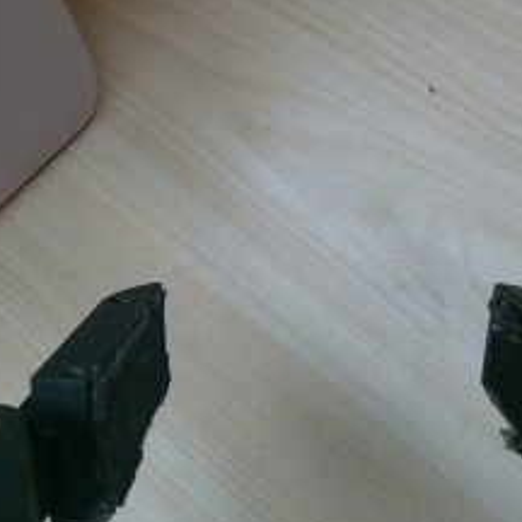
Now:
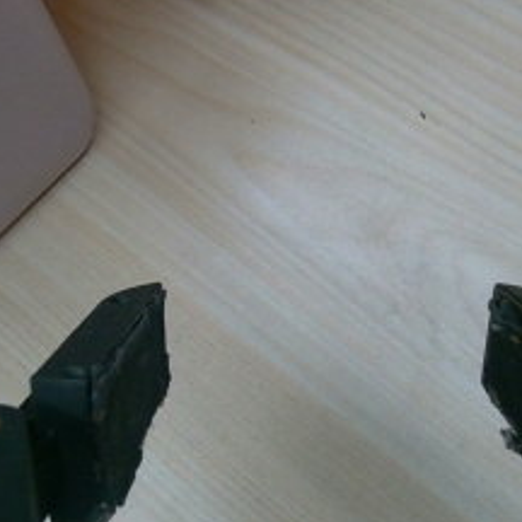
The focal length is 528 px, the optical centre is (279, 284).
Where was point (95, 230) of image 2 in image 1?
[97, 202]
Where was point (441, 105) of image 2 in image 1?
[450, 79]
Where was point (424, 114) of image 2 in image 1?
[433, 89]
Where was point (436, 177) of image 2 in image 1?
[444, 152]
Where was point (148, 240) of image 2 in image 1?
[151, 212]
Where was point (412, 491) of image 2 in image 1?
[415, 467]
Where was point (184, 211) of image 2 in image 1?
[188, 183]
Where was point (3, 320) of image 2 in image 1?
[3, 290]
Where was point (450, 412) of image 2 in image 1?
[455, 388]
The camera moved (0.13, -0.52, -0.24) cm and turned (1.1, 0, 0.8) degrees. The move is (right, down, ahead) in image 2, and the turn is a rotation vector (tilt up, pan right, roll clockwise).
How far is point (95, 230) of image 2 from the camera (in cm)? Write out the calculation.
Match in image 1: (97, 202)
Lens distortion: small
Without the rotation = (97, 202) rotated by (-1.1, 0, -0.8) degrees = (96, 215)
Disparity in y = 215 - 230 = -15 px
Pixels from centre = 215 - 284 = -69 px
Depth = (focal length * move down - pixels from centre * move ahead) / disparity = (528 * (-0.52) - (-69) * (-0.24)) / (-15) = (-274.56 - 16.56) / (-15) = -291.12 / (-15) = 19.4 cm
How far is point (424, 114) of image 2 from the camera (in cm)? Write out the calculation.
Match in image 1: (433, 89)
Lens distortion: small
Without the rotation = (433, 89) rotated by (-1.1, 0, -0.8) degrees = (429, 98)
Disparity in y = 98 - 114 = -16 px
Pixels from centre = 98 - 284 = -186 px
Depth = (focal length * move down - pixels from centre * move ahead) / disparity = (528 * (-0.52) - (-186) * (-0.24)) / (-16) = (-274.56 - 44.64) / (-16) = -319.2 / (-16) = 19.9 cm
